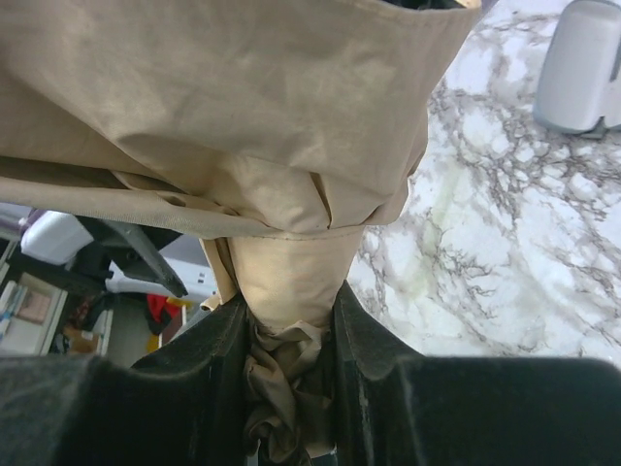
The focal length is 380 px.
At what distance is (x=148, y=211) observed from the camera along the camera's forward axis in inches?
3.68

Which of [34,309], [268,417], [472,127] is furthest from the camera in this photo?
[34,309]

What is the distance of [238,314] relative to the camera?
0.10 metres

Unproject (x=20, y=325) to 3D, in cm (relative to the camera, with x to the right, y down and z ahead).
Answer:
(-163.3, 50.6, 210.2)

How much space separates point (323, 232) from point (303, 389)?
5.0 cm

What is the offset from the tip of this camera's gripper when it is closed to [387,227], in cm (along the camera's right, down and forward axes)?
(13.0, -3.2, 48.7)

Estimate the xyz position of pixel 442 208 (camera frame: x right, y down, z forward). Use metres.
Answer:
(0.193, -0.040, 0.566)

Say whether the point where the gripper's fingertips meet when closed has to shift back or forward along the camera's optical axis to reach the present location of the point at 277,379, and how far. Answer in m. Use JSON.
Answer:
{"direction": "back", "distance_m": 0.043}

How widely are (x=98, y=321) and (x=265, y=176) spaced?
9.193 feet

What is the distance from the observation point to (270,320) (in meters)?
0.11

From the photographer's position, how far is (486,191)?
521mm

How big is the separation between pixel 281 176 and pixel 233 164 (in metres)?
0.01

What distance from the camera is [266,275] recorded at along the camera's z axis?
0.10 metres

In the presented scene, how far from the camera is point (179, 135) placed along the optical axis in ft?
0.27

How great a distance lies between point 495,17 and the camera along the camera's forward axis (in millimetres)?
641

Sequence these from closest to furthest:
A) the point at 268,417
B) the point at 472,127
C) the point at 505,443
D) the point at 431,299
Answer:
the point at 505,443
the point at 268,417
the point at 431,299
the point at 472,127

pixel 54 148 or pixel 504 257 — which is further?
pixel 504 257

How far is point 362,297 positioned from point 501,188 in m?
0.26

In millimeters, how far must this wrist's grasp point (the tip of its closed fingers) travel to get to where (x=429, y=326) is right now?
402

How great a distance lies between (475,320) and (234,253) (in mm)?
426

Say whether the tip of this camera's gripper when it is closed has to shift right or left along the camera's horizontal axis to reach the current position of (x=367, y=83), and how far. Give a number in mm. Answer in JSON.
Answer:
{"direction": "right", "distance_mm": 17}

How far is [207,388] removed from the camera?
2.50 inches

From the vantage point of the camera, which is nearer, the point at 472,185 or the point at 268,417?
the point at 268,417

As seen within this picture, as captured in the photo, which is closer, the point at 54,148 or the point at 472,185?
the point at 54,148

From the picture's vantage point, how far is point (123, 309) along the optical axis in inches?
100.30

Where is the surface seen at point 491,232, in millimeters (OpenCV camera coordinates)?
(231, -3, 492)
